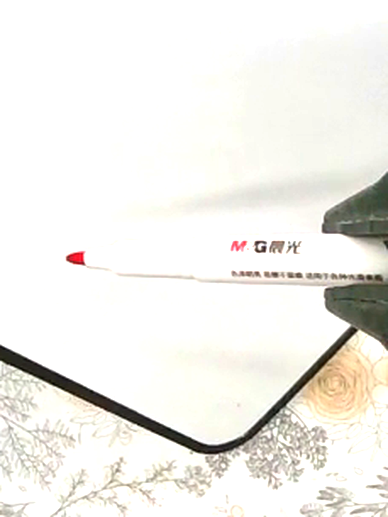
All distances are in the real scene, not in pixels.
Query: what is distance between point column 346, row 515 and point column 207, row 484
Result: 0.079 metres
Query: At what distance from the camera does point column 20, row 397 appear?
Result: 0.423 metres
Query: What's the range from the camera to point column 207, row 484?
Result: 0.374 metres
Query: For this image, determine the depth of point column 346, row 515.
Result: 0.344 metres
